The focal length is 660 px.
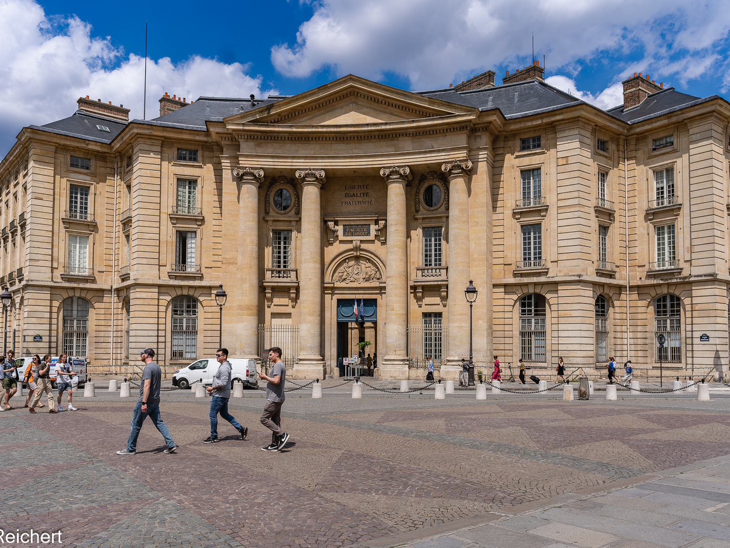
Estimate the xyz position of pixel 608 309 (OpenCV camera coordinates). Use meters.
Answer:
(13.62, 1.97, 36.57)

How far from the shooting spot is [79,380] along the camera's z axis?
34075mm

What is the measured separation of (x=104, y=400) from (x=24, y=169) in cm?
2559

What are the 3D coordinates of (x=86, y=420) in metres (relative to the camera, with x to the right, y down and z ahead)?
(-7.33, 3.85, 17.59)

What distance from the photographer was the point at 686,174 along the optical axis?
3475 centimetres

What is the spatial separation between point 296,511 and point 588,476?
472cm

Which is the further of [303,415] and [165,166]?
[165,166]

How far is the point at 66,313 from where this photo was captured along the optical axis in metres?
41.2

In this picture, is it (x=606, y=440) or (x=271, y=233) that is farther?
(x=271, y=233)

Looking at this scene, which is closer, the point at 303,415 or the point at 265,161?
the point at 303,415

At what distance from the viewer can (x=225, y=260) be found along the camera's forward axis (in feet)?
127

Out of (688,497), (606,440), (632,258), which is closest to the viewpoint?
(688,497)

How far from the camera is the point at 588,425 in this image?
15801 millimetres

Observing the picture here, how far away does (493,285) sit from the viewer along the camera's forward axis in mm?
37125

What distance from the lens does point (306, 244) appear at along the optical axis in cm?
3783

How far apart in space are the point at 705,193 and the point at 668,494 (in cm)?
2956

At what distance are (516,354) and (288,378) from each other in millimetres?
12629

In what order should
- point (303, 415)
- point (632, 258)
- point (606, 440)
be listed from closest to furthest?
point (606, 440), point (303, 415), point (632, 258)

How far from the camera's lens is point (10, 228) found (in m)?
46.8

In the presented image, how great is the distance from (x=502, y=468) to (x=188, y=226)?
32.2 metres

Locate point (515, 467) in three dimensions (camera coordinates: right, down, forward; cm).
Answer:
(243, 313, 1061)

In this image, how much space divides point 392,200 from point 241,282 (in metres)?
9.76

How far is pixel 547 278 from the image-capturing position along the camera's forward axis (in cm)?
3540
